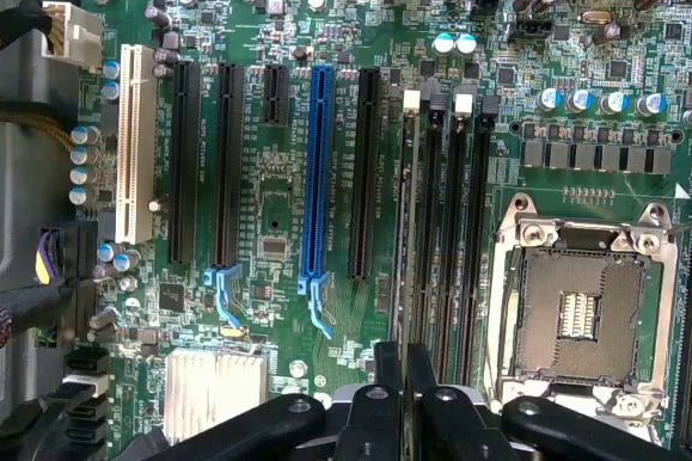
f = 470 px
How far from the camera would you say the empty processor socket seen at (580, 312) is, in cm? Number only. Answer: 20.3
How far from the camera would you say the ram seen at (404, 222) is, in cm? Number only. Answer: 20.7
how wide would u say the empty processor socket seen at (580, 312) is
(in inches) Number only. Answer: 2.0
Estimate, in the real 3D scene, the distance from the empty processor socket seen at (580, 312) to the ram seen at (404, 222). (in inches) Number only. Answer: 3.4
